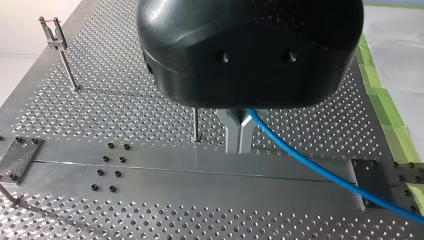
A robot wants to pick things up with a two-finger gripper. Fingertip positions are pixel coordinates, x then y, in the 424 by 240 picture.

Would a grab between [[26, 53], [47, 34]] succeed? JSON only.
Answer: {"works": false, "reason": "misses"}

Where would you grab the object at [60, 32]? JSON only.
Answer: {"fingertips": [[42, 38], [65, 23]]}

